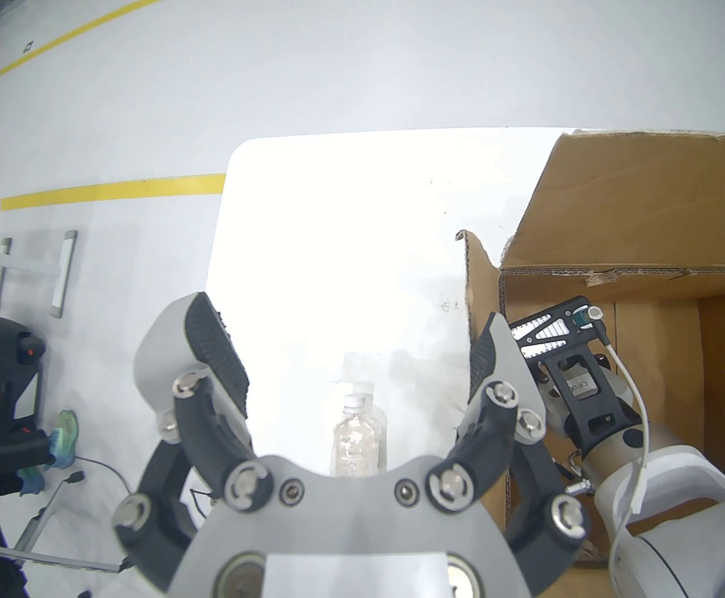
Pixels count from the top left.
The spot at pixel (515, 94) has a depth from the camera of 101.6 centimeters.
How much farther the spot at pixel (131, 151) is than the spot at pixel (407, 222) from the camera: 96.6 centimeters.
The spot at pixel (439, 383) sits 37.4 centimeters from the camera.
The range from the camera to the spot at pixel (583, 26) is 98.8 centimeters.
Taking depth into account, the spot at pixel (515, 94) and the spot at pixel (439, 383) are 125.4 centimeters apart.
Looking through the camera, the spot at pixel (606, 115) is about 93.4 centimeters away.
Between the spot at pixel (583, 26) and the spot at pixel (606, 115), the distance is 46.1 centimeters.
